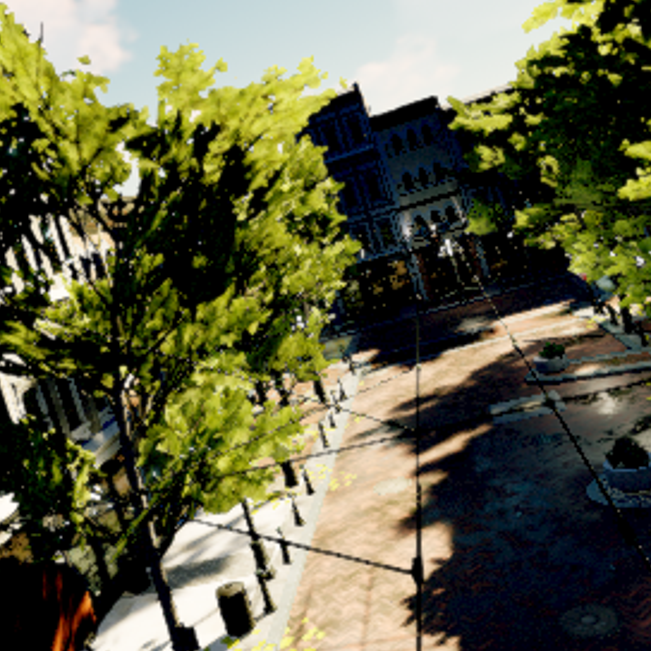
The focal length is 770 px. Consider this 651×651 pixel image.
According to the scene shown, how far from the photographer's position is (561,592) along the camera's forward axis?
46.6 feet

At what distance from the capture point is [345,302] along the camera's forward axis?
5082 cm

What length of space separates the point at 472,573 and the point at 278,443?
5.07 meters

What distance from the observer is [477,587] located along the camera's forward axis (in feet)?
49.4

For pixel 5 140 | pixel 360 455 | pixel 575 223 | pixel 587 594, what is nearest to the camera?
pixel 5 140

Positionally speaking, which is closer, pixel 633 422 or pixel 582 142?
pixel 633 422

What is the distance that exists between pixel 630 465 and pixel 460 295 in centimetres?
2931

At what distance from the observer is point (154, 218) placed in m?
11.0

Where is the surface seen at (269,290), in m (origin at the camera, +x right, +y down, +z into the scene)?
(-1.55, -0.95, 19.94)

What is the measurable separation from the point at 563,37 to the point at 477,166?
3189 centimetres

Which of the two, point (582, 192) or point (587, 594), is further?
point (582, 192)

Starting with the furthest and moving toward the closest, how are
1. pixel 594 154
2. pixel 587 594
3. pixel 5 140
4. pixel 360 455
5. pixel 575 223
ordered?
1. pixel 575 223
2. pixel 360 455
3. pixel 594 154
4. pixel 587 594
5. pixel 5 140

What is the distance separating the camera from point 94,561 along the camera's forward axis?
57.9 ft

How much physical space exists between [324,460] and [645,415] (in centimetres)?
901

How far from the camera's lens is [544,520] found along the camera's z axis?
55.7ft

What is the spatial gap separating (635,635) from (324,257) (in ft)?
66.5

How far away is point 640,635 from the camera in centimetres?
1256

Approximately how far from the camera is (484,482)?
19.7 m

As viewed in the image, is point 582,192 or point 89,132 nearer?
point 89,132

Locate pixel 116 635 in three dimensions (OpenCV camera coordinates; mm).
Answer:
(-4571, 6626, 16464)

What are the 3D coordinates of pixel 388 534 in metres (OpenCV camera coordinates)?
(1.34, 4.74, 18.22)

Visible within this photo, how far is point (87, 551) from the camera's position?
57.2 ft

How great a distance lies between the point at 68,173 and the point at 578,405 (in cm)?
1698
